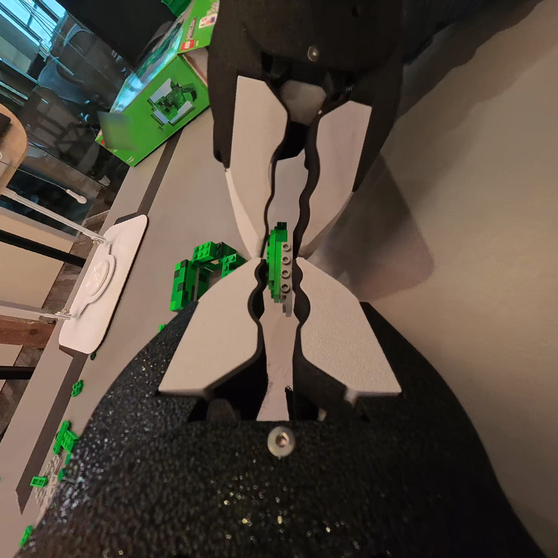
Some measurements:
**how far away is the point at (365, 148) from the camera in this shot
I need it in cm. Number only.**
12.4

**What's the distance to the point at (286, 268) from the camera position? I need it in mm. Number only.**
131

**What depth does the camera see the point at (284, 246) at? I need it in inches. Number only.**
5.4

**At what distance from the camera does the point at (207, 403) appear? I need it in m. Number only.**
0.062

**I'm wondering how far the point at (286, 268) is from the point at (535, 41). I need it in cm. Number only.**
22.3

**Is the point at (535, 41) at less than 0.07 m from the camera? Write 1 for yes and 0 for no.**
0

